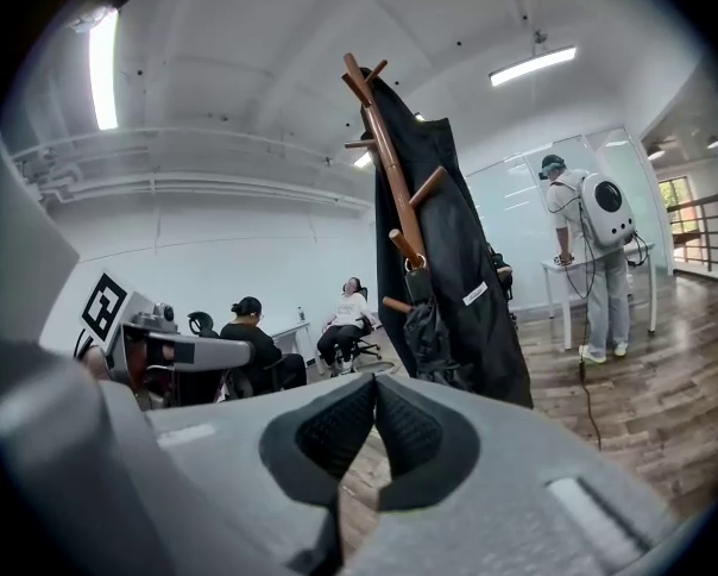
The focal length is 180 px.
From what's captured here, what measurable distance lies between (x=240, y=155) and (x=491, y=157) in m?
4.079

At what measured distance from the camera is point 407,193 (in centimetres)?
32.1

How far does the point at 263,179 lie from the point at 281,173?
0.481m

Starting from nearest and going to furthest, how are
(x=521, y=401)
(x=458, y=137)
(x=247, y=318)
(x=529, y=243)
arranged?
(x=521, y=401) < (x=247, y=318) < (x=529, y=243) < (x=458, y=137)

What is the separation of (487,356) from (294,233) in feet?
11.113

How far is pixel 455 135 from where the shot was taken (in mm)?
2434

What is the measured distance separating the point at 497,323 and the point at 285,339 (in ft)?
8.742

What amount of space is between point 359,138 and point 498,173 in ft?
8.138

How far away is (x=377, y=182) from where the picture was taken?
0.453 metres

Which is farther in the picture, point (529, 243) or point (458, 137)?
point (458, 137)

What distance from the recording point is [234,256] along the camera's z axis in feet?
7.948

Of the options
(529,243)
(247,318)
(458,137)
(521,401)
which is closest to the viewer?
(521,401)

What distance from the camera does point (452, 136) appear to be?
298 mm

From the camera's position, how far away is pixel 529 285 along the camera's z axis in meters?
2.118

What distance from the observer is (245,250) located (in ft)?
8.333

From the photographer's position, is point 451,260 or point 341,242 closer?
point 451,260

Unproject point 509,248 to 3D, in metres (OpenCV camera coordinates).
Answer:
(2.372, -0.635, 2.278)

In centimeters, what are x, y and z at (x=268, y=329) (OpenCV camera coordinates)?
(-135.7, 60.9, 250.7)

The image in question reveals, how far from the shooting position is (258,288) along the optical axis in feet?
8.424

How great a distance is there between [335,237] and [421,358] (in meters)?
3.685

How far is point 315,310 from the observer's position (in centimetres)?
307.1

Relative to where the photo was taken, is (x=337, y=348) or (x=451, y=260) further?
(x=337, y=348)

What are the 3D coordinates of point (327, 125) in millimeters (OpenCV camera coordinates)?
(-591, -2841, 2504)
